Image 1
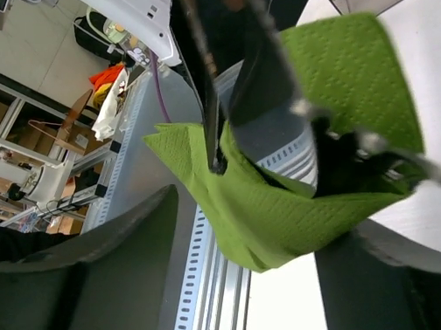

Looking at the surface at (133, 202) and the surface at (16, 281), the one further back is the surface at (133, 202).
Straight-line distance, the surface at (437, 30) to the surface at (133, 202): 60.6 centimetres.
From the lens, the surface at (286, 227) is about 10.3 centimetres away.
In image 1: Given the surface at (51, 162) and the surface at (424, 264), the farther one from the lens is the surface at (51, 162).
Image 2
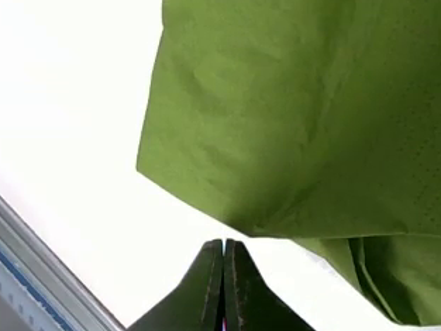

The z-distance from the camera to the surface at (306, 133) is 12.6 centimetres.
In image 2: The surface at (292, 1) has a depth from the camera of 11.5 centimetres.
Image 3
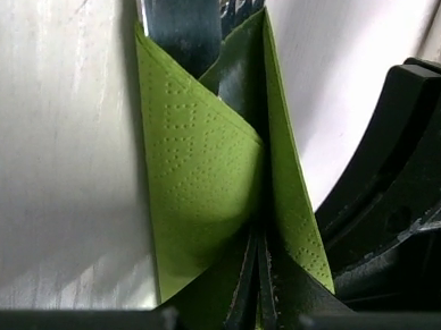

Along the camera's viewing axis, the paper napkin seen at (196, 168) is 11.2 centimetres out.
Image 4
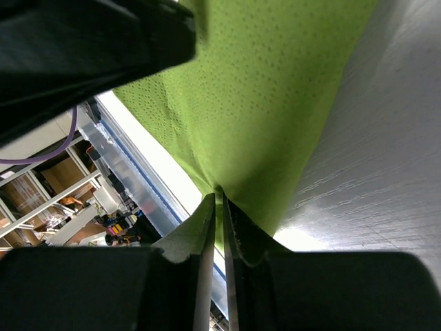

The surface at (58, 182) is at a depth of 255.8 centimetres.
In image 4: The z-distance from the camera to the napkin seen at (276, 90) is 7.6 centimetres.
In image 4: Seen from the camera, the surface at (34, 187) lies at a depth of 236.4 centimetres.
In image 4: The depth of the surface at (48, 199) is 239.2 centimetres.
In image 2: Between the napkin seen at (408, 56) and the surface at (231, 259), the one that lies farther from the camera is the surface at (231, 259).
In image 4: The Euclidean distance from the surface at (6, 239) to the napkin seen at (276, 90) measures 300.2 centimetres.
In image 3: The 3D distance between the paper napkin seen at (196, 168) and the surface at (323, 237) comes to 6.9 centimetres.
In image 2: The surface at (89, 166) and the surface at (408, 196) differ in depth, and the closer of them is the surface at (408, 196).
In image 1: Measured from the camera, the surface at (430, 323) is 5.4 centimetres away.
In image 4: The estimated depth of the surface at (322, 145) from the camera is 8.4 centimetres.
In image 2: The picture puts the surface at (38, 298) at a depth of 34.9 centimetres.
